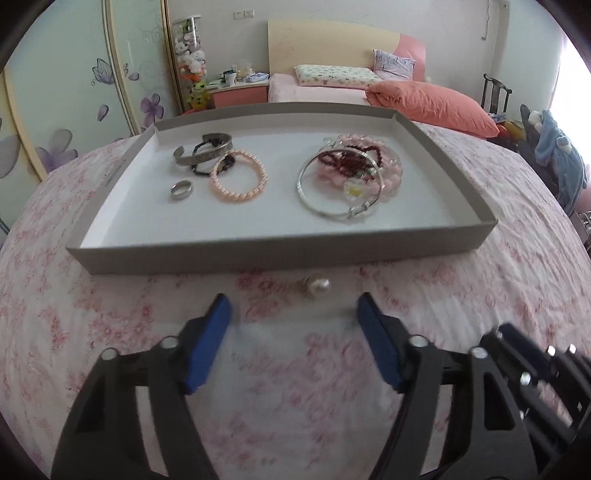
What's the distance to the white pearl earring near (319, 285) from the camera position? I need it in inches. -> 4.8
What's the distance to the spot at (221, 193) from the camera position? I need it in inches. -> 6.8
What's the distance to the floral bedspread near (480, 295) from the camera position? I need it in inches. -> 4.7
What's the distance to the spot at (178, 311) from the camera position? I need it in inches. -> 4.7
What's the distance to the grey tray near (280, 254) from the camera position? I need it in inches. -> 4.7
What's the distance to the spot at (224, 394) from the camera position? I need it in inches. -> 3.6
